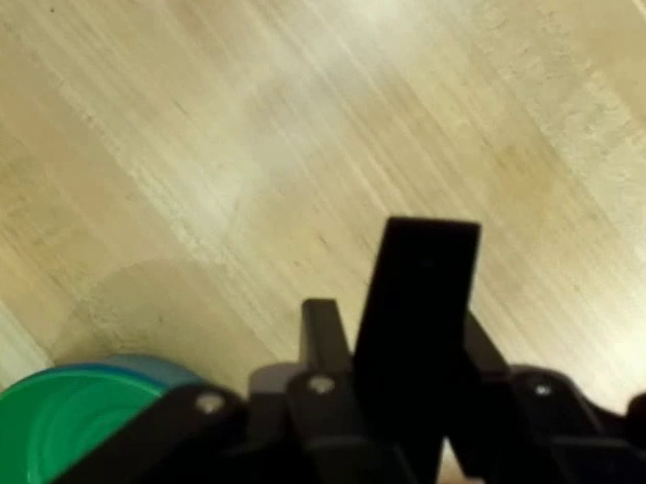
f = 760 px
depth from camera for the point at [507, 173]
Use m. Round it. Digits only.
0.28
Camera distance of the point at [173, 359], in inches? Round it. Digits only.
12
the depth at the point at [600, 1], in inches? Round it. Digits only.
11
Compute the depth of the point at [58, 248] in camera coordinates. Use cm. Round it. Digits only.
31
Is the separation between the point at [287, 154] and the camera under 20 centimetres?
nope
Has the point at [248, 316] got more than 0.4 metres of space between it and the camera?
nope
